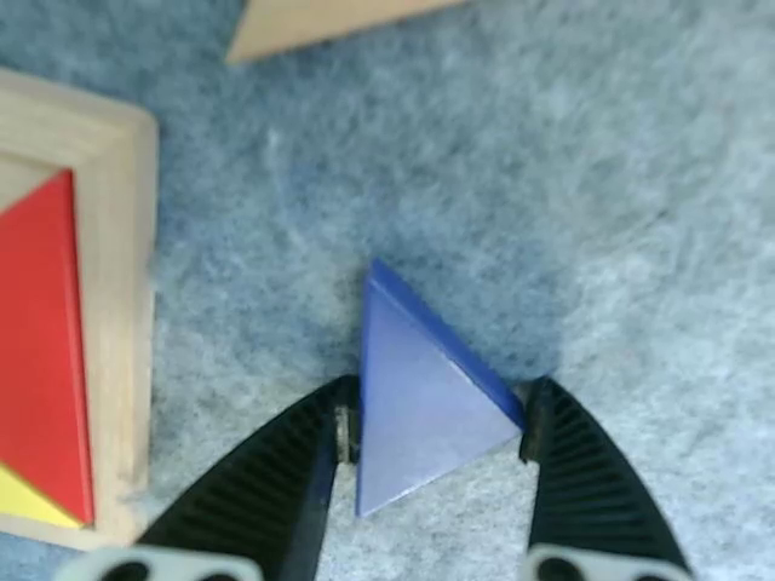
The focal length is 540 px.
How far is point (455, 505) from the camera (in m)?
0.137
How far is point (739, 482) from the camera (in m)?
0.123
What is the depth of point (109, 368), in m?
0.111
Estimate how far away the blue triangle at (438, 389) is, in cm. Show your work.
True span: about 3.1 cm
Endpoints: (360, 387), (513, 392)
Span in pixels = sqrt((513 - 360)^2 + (392 - 387)^2) = 153 px
Distance from the camera = focal length * true span / span in pixels = 540 * 3.1 / 153 = 10.9 cm
